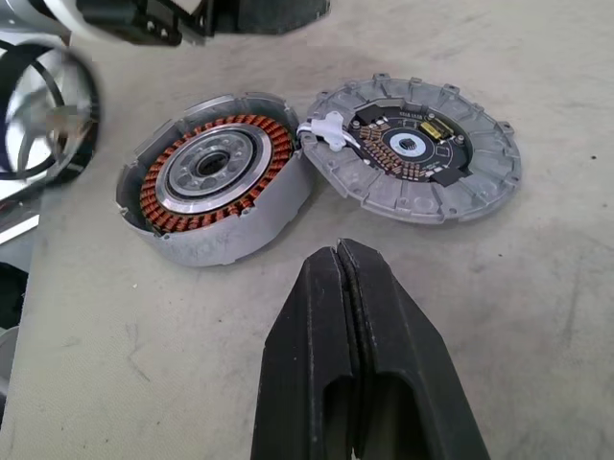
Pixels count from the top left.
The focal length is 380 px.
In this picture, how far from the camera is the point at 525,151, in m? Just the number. 0.159
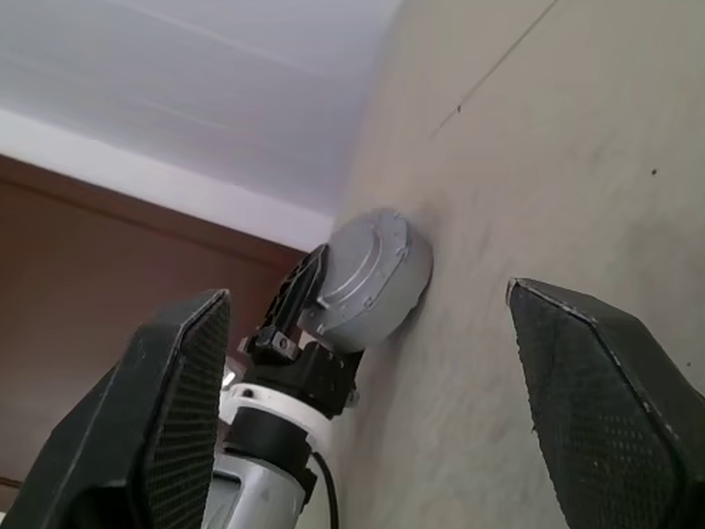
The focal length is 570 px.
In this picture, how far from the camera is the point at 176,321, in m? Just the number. 0.077
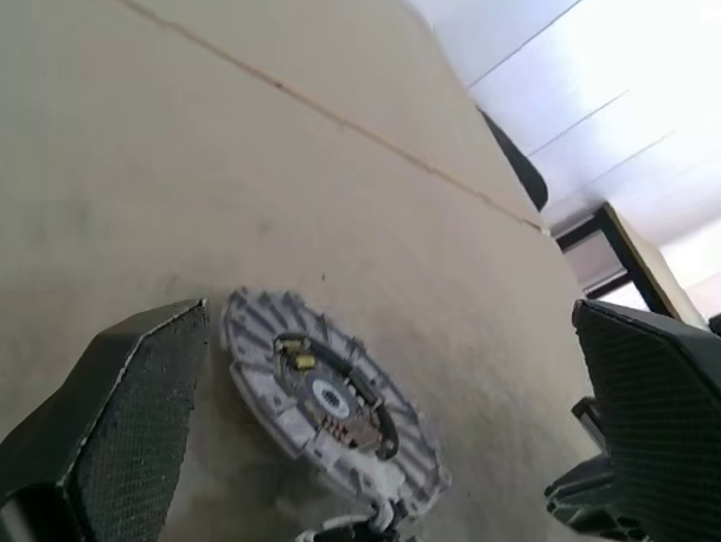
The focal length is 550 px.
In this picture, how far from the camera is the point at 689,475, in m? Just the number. 0.071
